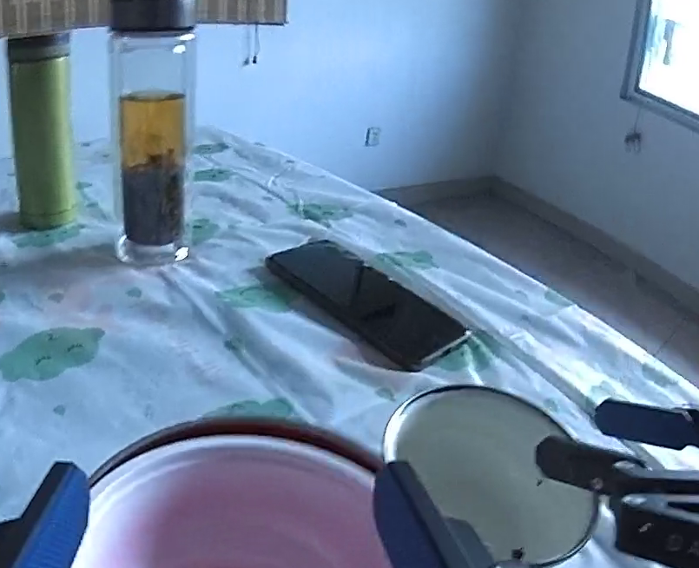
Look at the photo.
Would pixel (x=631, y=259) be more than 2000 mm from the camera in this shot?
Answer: yes
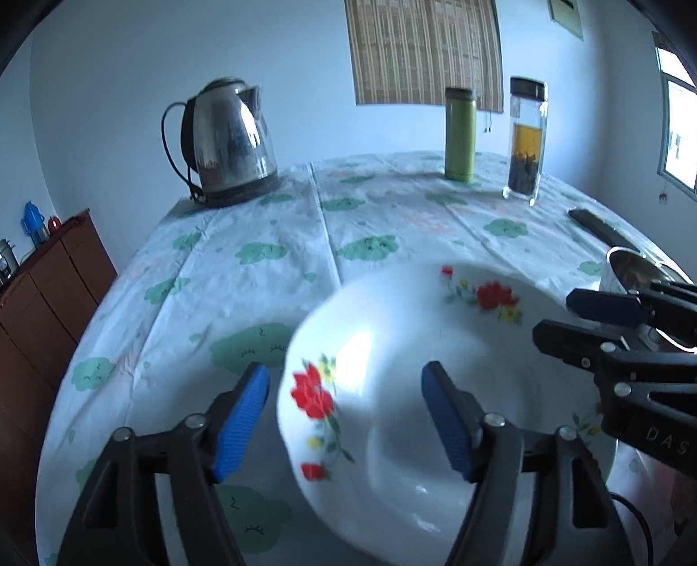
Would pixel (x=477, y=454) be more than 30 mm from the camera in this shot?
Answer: yes
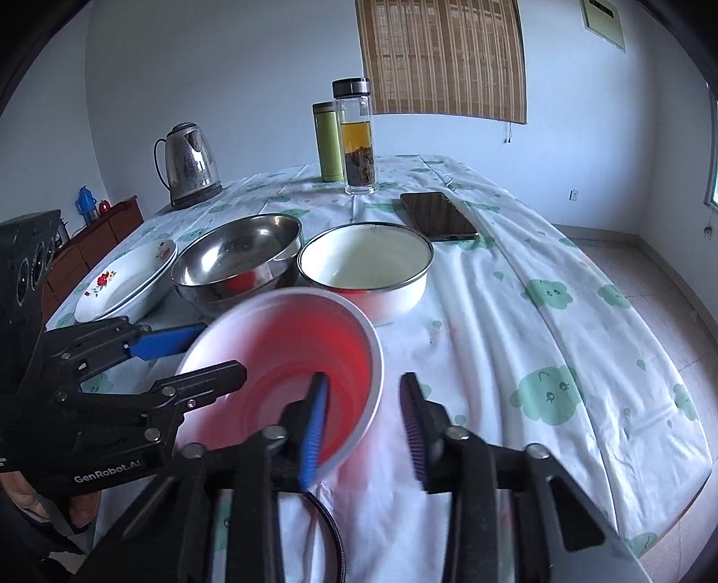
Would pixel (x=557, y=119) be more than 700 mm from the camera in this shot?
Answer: yes
